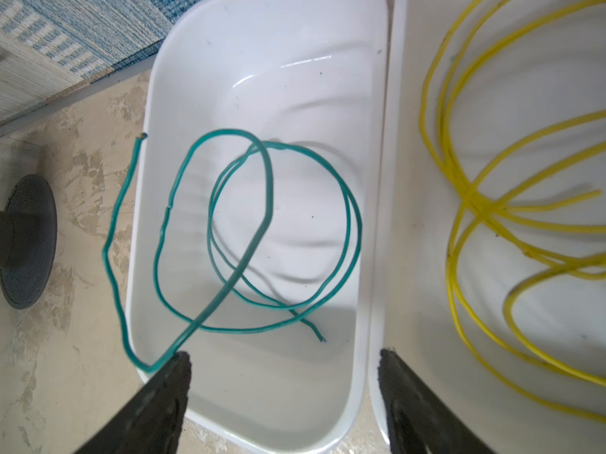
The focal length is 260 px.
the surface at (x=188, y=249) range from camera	20.6 centimeters
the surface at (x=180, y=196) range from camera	19.8 centimeters
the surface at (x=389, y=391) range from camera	9.0 centimeters
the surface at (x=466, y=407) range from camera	15.0 centimeters
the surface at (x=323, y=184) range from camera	18.9 centimeters
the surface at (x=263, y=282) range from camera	20.4 centimeters
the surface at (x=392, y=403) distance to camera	8.8 centimeters
